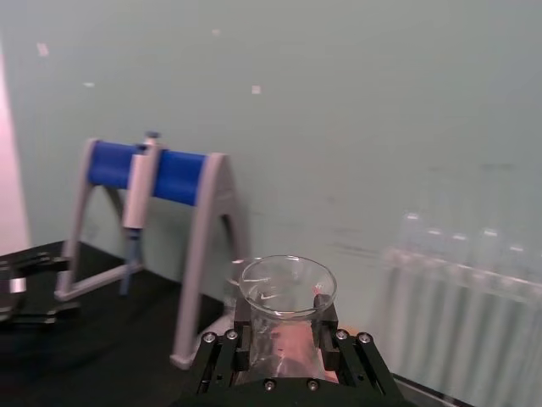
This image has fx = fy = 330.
Relative to the camera, the spot at (185, 224) sits at a depth of 61.4 cm.
The spot at (238, 132) has a depth from the camera of 50.7 cm.
In camera coordinates, the spot at (15, 236) has a depth of 97.2 cm.
Between the spot at (97, 98) and the spot at (238, 50), the one that comes first in depth is the spot at (238, 50).
When the spot at (160, 358) and the spot at (526, 250) are compared by distance to the camera, the closer is the spot at (526, 250).
The estimated distance from the spot at (526, 250) to the spot at (185, 224) is 49.9 cm.
The distance from the spot at (15, 236) to the spot at (238, 50) is 91.4 cm.
